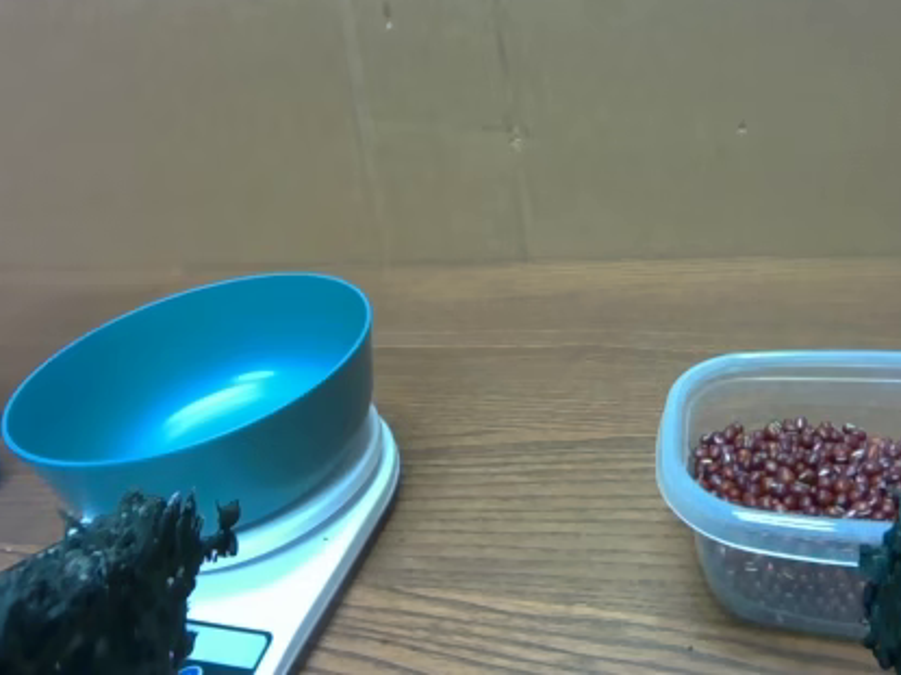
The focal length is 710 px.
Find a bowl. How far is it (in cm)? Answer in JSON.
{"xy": [207, 400], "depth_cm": 40.8}
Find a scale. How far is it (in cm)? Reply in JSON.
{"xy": [263, 597], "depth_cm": 30.2}
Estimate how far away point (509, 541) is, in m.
0.345
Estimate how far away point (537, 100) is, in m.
0.596
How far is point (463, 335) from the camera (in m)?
0.541
